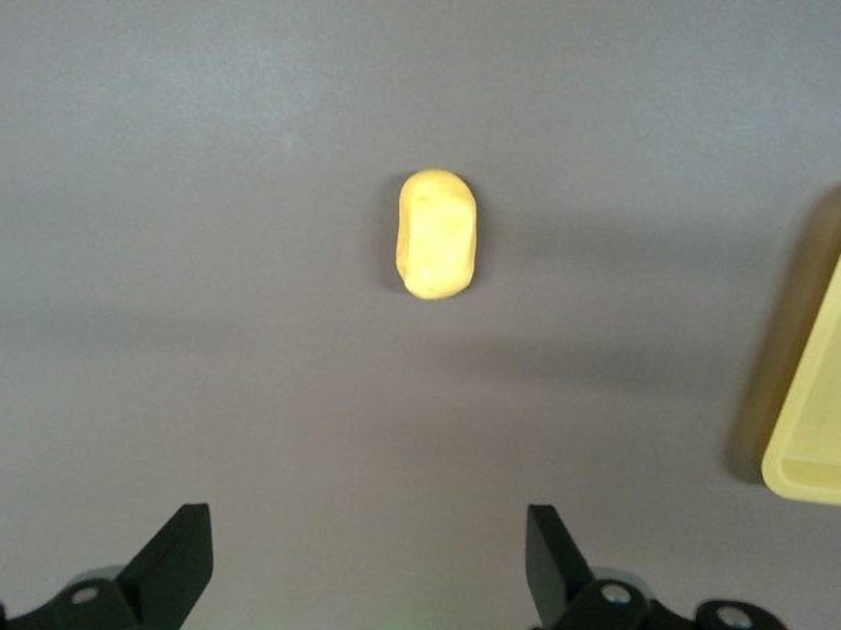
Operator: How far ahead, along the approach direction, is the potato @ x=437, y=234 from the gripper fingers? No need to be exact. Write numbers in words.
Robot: Twenty-one centimetres
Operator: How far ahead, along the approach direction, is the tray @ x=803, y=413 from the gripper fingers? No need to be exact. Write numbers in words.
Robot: Twenty-seven centimetres
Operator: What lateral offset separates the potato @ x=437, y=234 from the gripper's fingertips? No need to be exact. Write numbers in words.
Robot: Three centimetres to the right
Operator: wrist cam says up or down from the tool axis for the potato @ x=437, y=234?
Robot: Up
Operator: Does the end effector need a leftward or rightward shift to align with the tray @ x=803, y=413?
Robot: Right
